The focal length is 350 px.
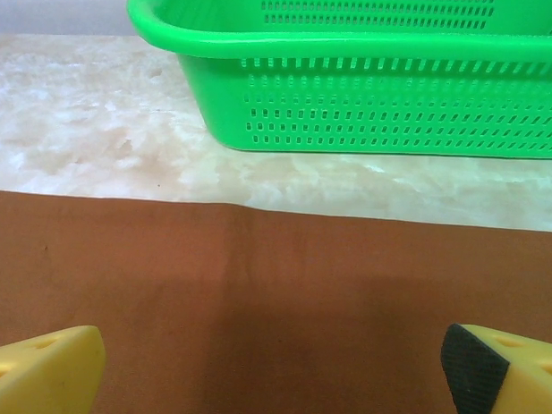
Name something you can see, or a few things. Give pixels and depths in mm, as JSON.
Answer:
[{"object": "green basket", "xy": [373, 108], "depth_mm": 218}]

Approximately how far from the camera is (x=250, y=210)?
0.22m

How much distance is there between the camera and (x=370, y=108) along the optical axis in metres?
0.22

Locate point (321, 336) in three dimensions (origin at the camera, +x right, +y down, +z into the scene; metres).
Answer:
(0.022, 0.062, 0.168)

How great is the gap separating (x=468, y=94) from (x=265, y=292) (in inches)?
6.43

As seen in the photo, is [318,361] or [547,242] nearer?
[318,361]

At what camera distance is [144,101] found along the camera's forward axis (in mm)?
306

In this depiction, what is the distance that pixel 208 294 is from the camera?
18.2 cm

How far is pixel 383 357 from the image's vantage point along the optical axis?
0.16 meters

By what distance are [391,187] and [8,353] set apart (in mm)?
219

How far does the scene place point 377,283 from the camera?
0.19m

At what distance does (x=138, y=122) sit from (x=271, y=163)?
119 millimetres

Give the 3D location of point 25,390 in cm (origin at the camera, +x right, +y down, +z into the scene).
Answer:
(-4.7, 3.5, 6.5)

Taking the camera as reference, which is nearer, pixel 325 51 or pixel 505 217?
pixel 325 51

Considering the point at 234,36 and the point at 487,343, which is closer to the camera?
the point at 487,343

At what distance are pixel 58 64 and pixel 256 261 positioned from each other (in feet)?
1.01

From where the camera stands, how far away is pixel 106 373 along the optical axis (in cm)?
15.5

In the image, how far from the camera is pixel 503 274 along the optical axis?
7.61 inches
